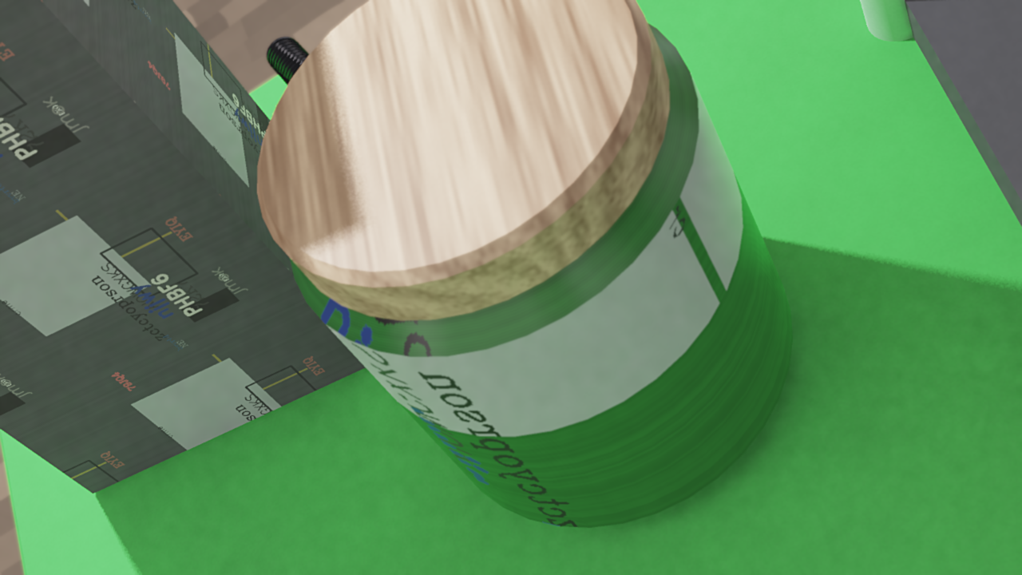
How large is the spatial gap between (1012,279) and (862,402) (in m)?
0.04

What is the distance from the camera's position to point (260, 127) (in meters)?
0.36

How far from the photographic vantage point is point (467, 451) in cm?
28.4

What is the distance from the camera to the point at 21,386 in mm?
337

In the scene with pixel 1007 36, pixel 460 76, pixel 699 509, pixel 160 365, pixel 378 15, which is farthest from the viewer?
pixel 160 365

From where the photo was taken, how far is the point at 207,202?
306 mm

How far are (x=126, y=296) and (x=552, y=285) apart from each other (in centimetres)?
12.8

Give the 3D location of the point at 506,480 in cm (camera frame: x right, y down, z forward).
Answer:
(-0.1, 4.1, 29.1)

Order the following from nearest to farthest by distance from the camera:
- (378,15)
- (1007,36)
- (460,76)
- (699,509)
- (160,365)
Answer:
(460,76) < (378,15) < (699,509) < (1007,36) < (160,365)

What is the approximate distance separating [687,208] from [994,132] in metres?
0.10

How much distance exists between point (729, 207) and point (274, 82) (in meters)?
0.22

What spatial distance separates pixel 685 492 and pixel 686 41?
14.5 cm

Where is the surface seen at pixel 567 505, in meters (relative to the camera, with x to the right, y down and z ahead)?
(0.012, 0.047, 0.293)

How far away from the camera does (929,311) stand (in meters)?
0.30

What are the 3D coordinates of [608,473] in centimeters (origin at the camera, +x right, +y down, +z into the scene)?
(2.0, 3.9, 28.2)

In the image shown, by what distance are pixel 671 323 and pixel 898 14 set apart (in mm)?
134

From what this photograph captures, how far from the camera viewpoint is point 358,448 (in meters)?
0.35

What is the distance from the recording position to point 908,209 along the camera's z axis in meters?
0.32

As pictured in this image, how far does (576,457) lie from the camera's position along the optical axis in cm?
27.5

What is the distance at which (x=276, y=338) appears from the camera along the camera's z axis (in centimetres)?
34.5

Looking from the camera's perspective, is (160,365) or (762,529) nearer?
(762,529)

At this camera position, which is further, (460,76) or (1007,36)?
(1007,36)

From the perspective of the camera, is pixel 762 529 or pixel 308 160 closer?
pixel 308 160
